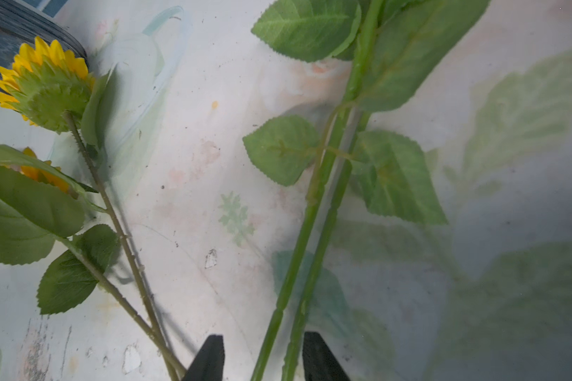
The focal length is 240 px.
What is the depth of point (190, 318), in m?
0.157
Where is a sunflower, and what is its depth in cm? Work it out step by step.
Location: (47, 82)
Opposite edges: (23, 116), (62, 49)
Apparent size = sqrt((62 - 23)^2 + (116 - 49)^2) = 78 px
Real size: about 6.9 cm
Depth = focal length * real size / apparent size = 240 * 6.9 / 78 = 21.2 cm
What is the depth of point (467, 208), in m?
0.099
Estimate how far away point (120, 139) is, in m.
0.229
